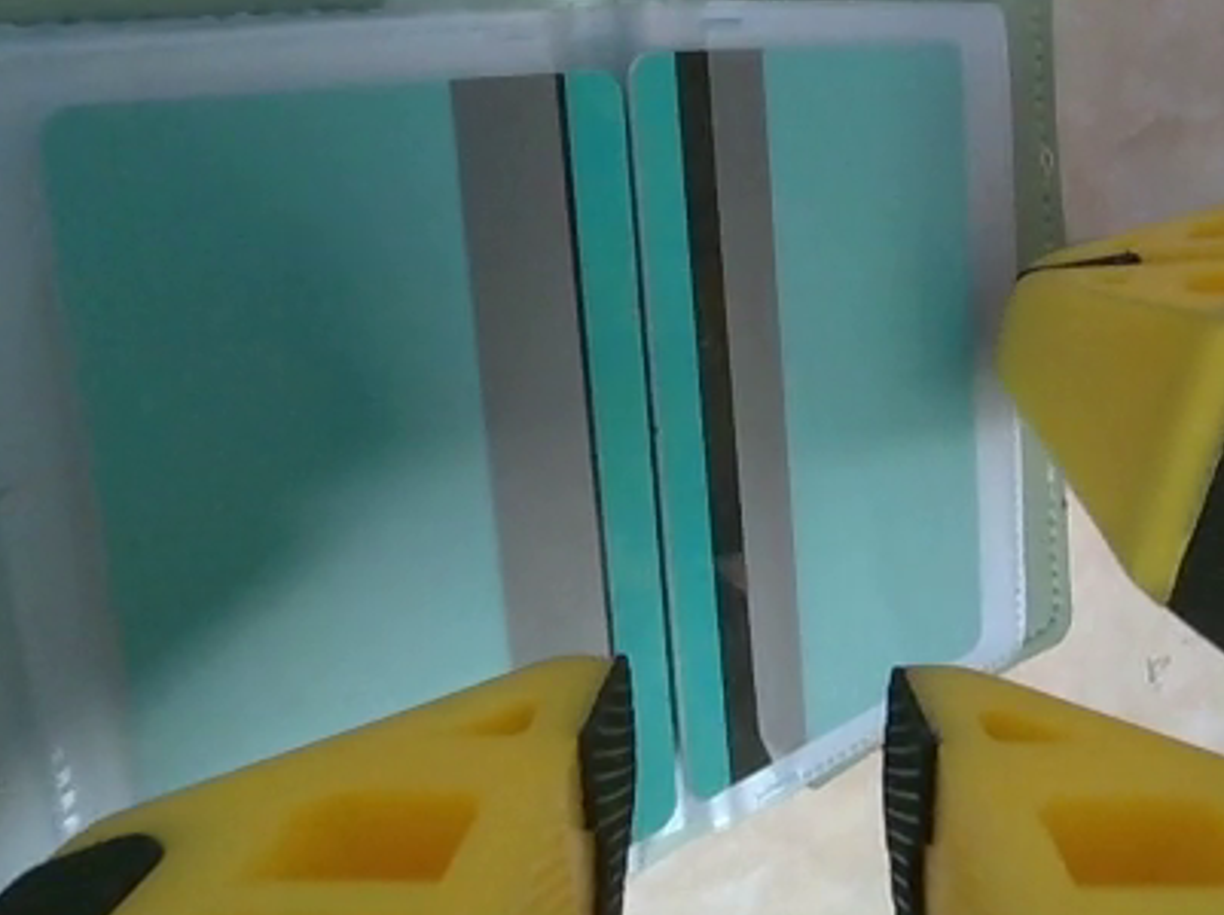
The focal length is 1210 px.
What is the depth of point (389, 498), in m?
0.11
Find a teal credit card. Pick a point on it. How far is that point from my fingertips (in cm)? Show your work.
Where the fingertips would meet: pixel (762, 719), depth ≈ 9.4 cm
Teal credit card: pixel (349, 303), depth ≈ 10.8 cm
Ahead = object depth - fingertip depth = 10.8 - 9.4 = 1.4 cm
Right of the fingertips ≈ -3.7 cm
Down from the fingertips ≈ -3.2 cm
Distance = √(ahead² + right² + down²) = √(1.4² + (-3.7)² + (-3.2)²) = 5.1 cm
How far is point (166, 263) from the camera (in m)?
0.10
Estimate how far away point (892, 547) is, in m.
0.16
